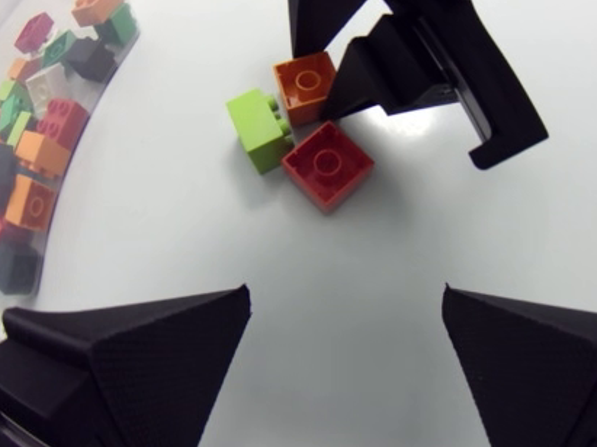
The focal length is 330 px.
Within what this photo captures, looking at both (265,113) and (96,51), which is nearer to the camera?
(265,113)

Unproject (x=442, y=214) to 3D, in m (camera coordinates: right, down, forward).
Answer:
(0.076, -0.005, 0.164)

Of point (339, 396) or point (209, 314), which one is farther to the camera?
point (339, 396)

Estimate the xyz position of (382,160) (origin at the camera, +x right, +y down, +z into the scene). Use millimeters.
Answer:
(45, -34, 173)

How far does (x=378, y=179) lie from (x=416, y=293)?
64mm

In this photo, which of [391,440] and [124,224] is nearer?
[391,440]

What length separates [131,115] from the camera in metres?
0.197

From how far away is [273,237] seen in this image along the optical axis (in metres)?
0.171

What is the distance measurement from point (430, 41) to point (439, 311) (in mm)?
128

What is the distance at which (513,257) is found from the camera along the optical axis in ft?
0.506

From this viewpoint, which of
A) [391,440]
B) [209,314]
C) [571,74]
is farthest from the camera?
[571,74]

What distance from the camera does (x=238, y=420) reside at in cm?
15.4

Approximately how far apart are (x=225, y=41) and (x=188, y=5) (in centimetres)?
6.6

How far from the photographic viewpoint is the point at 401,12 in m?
0.089

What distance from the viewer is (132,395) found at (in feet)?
0.170

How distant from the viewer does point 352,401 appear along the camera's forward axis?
0.151 meters

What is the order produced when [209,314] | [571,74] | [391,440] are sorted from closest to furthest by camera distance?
[209,314]
[391,440]
[571,74]

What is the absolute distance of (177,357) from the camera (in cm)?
6.9

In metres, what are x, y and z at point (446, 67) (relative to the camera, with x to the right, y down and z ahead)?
(0.045, -0.050, 0.088)

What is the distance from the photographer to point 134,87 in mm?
202

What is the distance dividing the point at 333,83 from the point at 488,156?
0.075 metres

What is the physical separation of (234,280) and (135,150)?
0.107 metres

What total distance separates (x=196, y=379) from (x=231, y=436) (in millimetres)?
109
